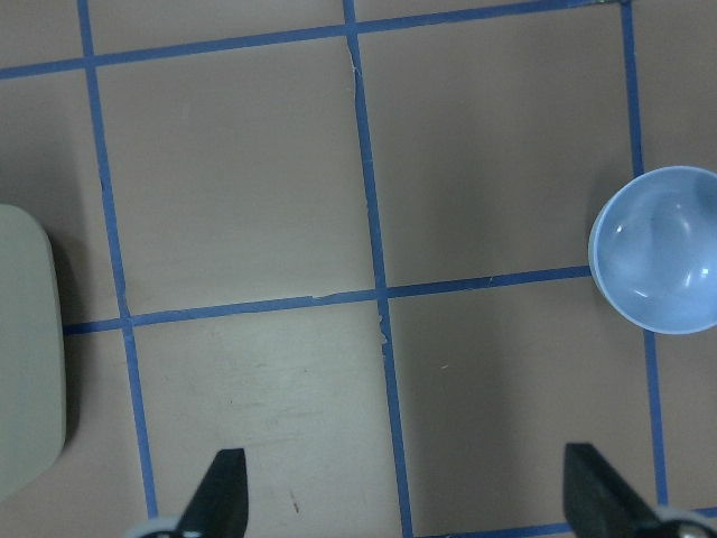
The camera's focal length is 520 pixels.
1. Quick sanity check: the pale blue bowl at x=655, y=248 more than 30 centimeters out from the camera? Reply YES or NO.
YES
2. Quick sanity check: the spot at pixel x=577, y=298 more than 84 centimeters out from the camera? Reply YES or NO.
NO
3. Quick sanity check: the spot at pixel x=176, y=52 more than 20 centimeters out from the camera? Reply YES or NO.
YES
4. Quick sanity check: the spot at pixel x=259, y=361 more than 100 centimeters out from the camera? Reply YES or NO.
NO
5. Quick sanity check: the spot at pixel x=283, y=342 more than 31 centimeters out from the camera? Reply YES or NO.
YES
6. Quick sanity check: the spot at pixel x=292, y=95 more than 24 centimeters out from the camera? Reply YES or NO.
YES
